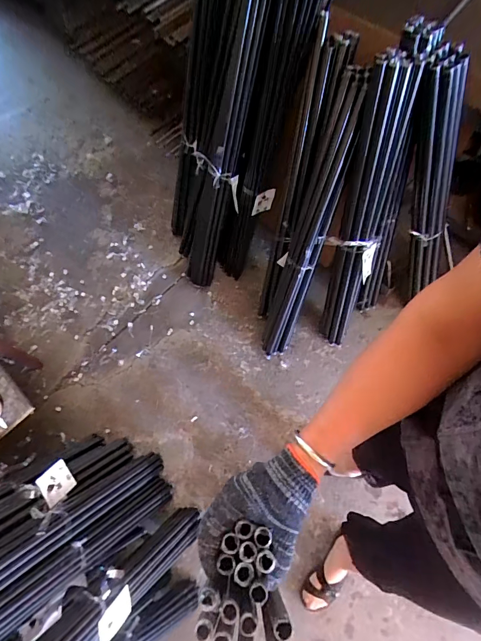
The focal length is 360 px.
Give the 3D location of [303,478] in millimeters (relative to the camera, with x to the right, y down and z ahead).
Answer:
(66, 165, 376)

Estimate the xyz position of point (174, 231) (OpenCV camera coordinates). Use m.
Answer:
(-0.272, -0.365, 1.477)

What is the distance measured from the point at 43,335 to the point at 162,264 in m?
0.515

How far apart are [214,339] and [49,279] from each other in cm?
70.8

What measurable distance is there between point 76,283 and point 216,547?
4.263 feet

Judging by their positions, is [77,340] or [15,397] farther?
[77,340]

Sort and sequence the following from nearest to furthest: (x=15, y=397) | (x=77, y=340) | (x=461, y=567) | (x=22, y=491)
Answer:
(x=461, y=567) < (x=22, y=491) < (x=15, y=397) < (x=77, y=340)

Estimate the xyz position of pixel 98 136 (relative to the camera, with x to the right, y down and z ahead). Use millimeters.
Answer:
(-579, -753, 1474)

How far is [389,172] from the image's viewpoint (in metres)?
0.935

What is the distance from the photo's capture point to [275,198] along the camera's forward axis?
1.208m

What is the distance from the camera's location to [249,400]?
126.6cm

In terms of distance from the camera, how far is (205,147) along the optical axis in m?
1.080

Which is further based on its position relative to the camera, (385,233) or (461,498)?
(385,233)

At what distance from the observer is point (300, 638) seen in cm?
100.4

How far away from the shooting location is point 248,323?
136.8 centimetres

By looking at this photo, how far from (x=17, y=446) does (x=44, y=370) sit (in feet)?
0.850

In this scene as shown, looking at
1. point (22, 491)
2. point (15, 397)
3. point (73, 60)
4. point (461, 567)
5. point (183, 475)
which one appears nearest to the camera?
point (461, 567)

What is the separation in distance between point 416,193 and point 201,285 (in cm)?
81.7

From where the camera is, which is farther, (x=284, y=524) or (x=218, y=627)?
(x=284, y=524)

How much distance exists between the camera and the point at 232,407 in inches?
49.40

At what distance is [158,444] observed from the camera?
3.964ft

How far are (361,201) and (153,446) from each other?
3.268ft

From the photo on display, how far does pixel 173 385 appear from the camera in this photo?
1285 mm
